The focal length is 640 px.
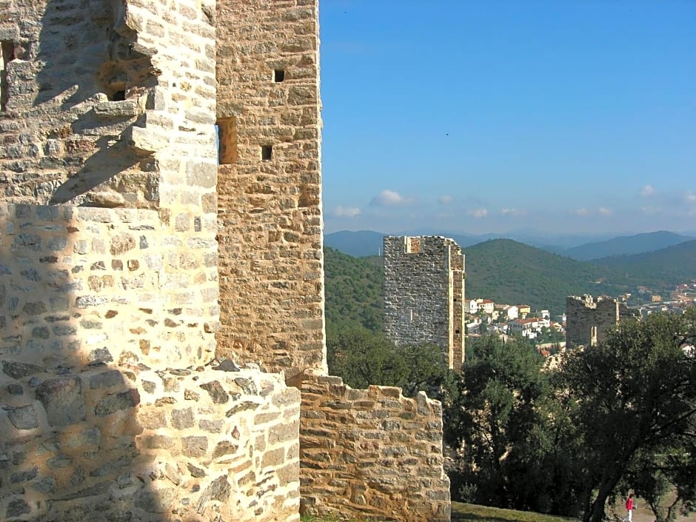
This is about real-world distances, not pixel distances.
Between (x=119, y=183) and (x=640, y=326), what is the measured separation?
1385 cm

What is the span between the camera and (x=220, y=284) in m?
6.97

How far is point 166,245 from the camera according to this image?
4.36m

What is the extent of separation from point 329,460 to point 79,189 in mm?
3968

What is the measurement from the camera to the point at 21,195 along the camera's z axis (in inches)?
191

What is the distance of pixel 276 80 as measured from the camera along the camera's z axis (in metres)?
6.89

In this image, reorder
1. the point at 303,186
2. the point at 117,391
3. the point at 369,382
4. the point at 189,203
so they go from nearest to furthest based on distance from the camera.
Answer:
the point at 117,391
the point at 189,203
the point at 303,186
the point at 369,382

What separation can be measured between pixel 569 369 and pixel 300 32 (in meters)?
11.9

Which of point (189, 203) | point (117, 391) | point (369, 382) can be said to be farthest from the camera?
point (369, 382)

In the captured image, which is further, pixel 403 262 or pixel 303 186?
pixel 403 262

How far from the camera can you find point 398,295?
28.5 metres

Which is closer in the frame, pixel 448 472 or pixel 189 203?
pixel 189 203

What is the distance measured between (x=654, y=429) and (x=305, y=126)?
10886 mm

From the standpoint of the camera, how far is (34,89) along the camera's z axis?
487 cm

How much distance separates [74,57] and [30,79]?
1.35ft

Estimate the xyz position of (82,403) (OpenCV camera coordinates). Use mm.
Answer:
(-1352, 728, 3238)

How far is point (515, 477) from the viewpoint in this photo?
18625mm

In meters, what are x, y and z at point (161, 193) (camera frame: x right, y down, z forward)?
(-1.29, -0.47, 4.40)

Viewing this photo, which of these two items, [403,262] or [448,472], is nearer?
[448,472]

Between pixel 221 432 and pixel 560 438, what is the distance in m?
16.9

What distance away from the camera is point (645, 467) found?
1403cm

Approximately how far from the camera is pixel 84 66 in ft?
15.6

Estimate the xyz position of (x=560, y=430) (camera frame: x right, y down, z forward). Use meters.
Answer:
(6.20, 4.96, 18.58)
